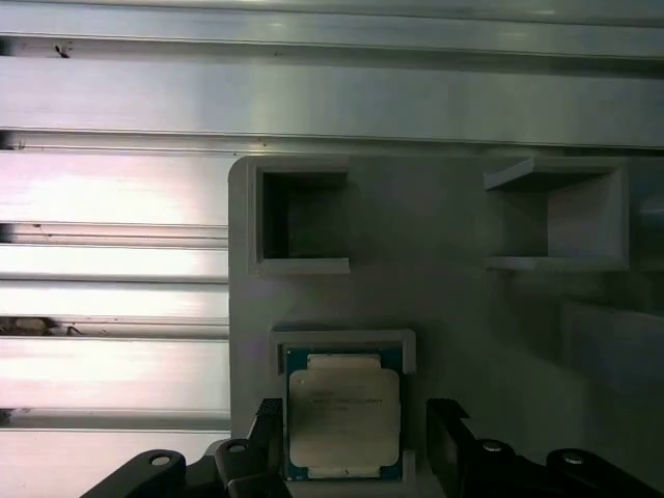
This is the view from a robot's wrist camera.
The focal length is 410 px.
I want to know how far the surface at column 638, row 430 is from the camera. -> ~0.176 meters
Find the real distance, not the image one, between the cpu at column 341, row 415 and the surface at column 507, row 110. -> ~0.145 meters
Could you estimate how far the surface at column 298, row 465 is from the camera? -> ~0.157 meters
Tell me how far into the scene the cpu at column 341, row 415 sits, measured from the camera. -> ~0.157 meters
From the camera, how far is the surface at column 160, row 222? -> ~0.175 meters
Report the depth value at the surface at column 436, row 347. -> ~0.173 meters
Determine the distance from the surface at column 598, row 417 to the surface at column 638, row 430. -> ~0.019 meters
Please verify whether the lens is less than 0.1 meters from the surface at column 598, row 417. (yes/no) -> No
